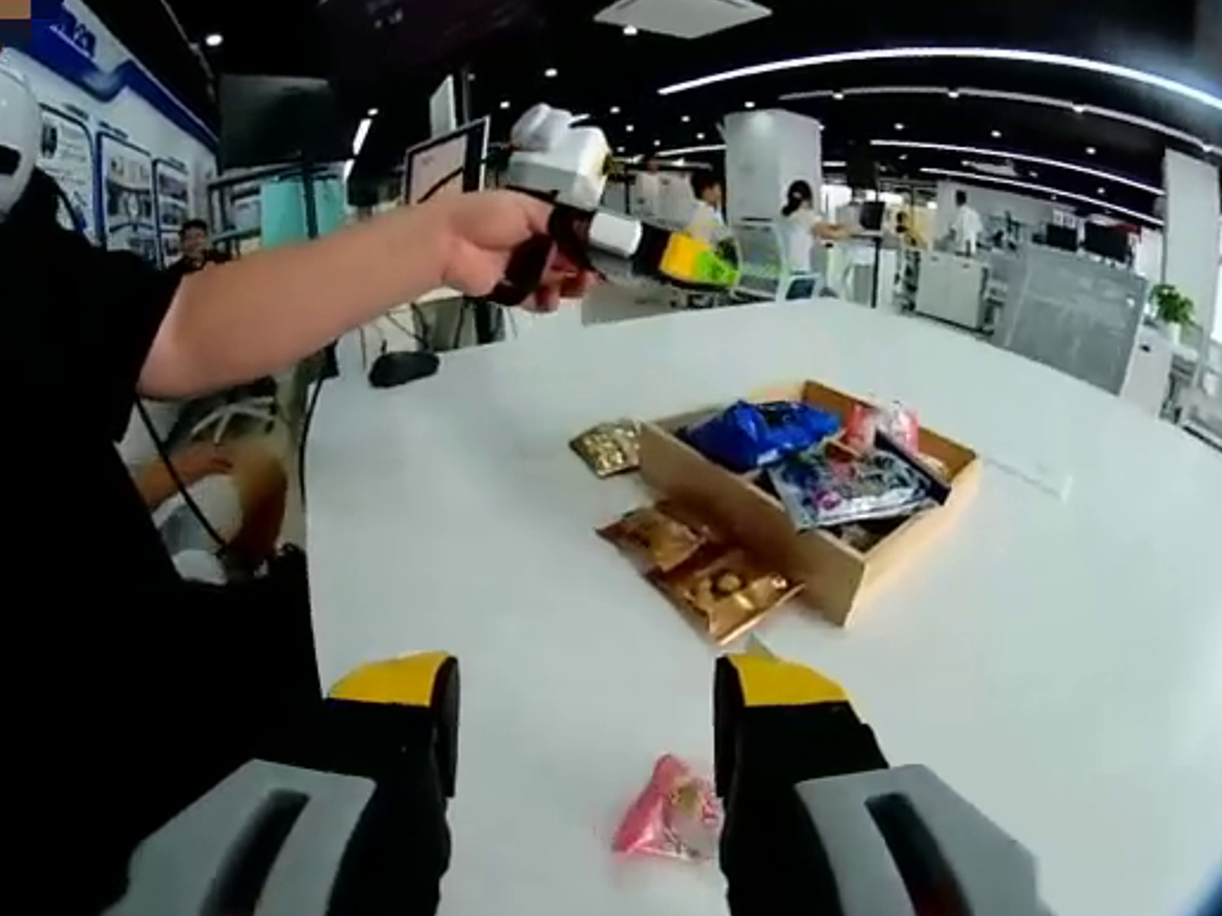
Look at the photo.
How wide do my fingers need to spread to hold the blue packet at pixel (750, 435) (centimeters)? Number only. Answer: 3.8
